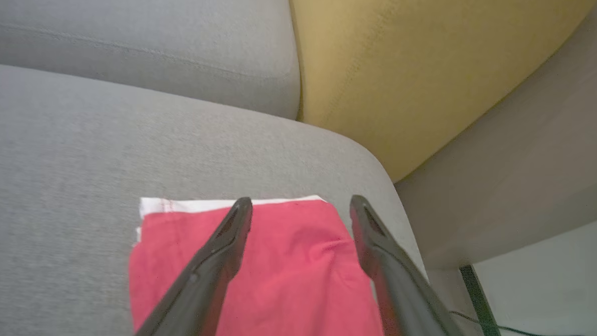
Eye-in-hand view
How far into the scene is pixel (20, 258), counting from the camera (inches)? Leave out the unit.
5.5

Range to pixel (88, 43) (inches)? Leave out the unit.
13.0

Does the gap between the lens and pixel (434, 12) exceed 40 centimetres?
nope

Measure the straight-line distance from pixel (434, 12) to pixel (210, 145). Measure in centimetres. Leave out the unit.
30.4

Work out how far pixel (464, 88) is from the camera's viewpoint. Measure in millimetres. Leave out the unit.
378

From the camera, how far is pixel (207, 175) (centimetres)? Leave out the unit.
22.8

